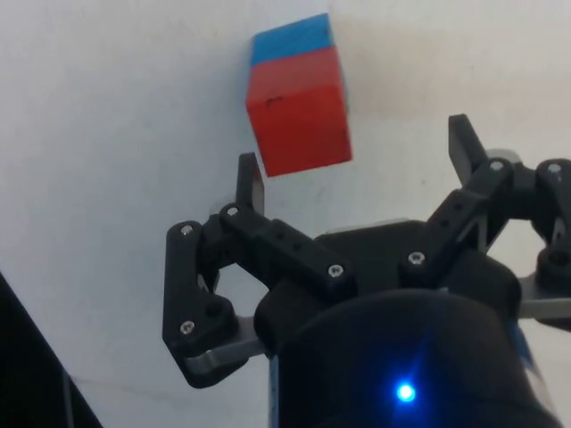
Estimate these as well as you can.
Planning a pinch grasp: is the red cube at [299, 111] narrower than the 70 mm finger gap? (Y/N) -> Y.
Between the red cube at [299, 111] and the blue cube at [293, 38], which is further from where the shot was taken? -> blue cube
